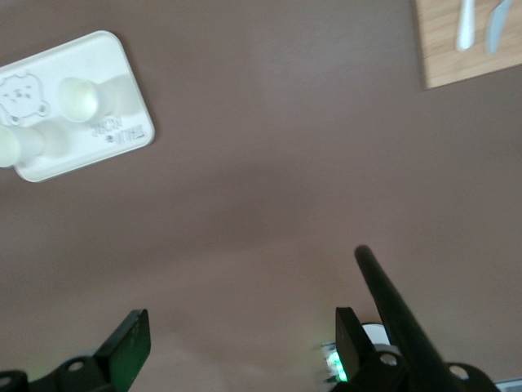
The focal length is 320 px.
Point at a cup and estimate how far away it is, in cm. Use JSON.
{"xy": [20, 143], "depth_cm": 55.5}
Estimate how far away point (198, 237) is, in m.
0.684
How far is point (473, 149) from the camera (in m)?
0.609
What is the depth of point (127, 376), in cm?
12.4
